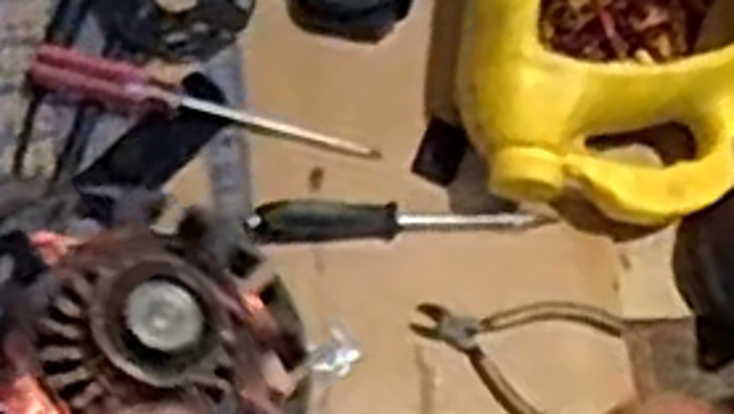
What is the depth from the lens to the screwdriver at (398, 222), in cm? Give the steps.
Edges: (245, 220), (554, 220)
Actual span across the view ≈ 17.3 cm
Apparent span = 554 − 245 = 309 px
Focal length ≈ 1570 px
Distance = focal length × actual span / apparent span = 1570 × 17.3 / 309 = 87.9 cm
